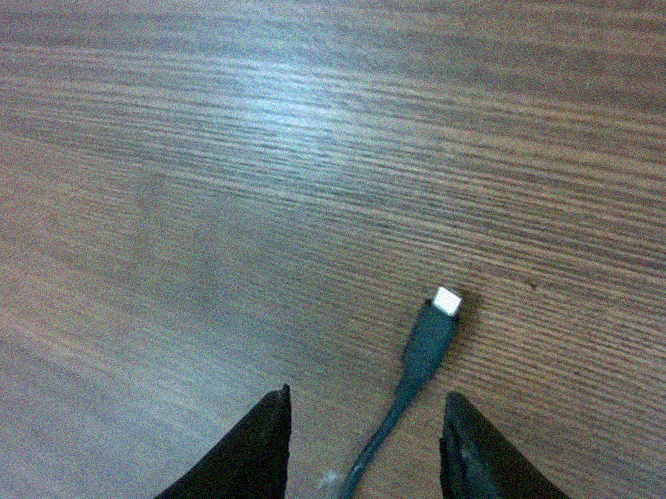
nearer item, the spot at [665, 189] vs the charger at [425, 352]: The spot at [665, 189].
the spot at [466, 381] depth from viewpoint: 140 millimeters.
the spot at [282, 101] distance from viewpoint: 159 millimeters.
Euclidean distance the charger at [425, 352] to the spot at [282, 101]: 98 millimeters.
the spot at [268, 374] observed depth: 171 millimeters.
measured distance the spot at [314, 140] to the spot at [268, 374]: 87 millimeters.
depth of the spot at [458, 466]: 78 millimeters.
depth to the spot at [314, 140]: 155 millimeters.
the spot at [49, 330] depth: 220 millimeters.
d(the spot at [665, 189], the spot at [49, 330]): 251 millimeters.
